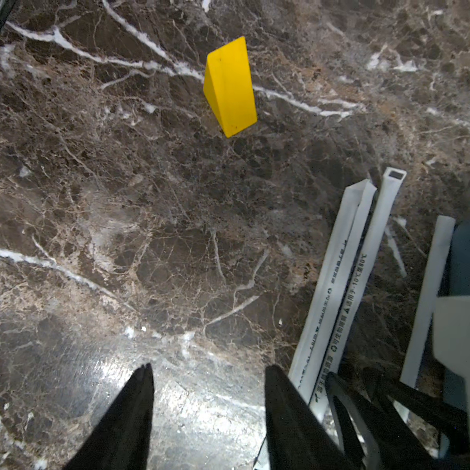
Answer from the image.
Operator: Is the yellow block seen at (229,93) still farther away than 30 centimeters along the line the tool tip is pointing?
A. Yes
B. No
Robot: B
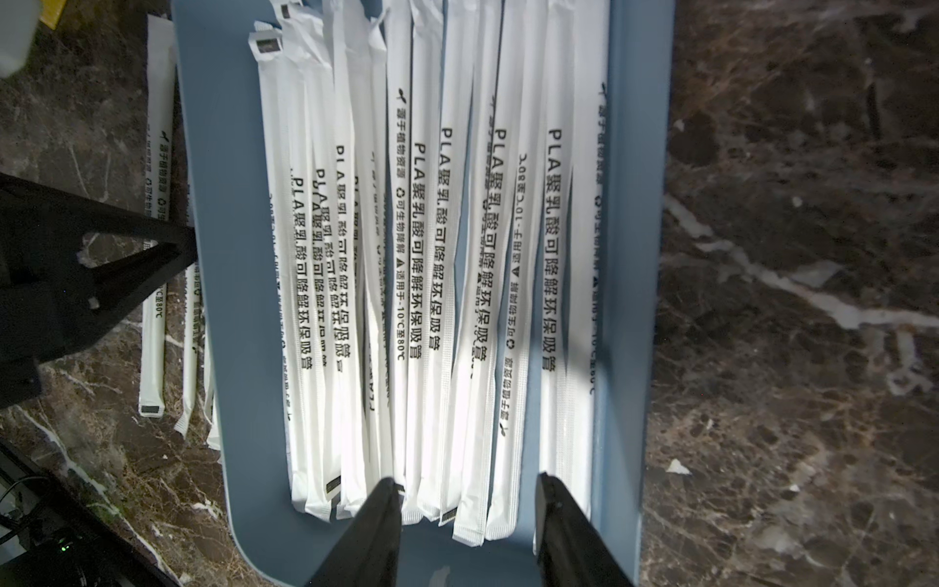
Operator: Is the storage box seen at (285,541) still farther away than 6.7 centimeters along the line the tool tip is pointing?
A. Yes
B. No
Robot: B
